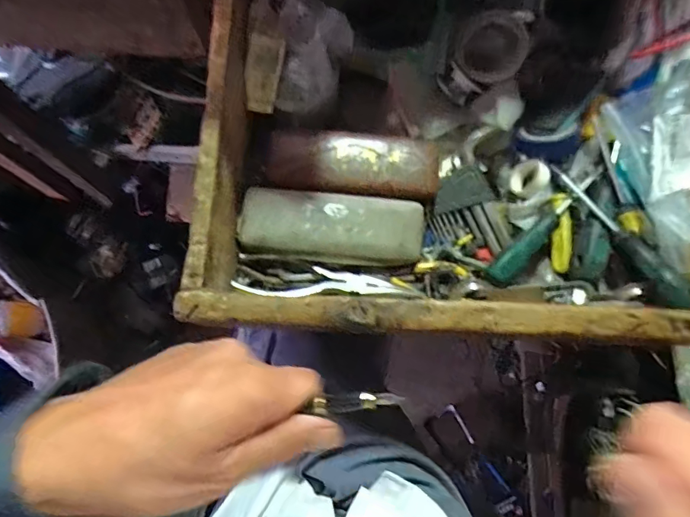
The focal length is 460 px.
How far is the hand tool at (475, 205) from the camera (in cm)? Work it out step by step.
Edges: (476, 166), (476, 244)
Real size across the view ~ 7.1 cm
Size in pixels = 244 - 166 = 78 px
Depth = focal length * real size / size in pixels = 460 * 7.1 / 78 = 41.9 cm
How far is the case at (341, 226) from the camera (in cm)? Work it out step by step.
Edges: (237, 219), (423, 237)
Real size across the view ~ 15.6 cm
Size in pixels = sqrt((423 - 237)**2 + (237 - 219)**2) = 187 px
Depth = focal length * real size / size in pixels = 460 * 15.6 / 187 = 38.4 cm
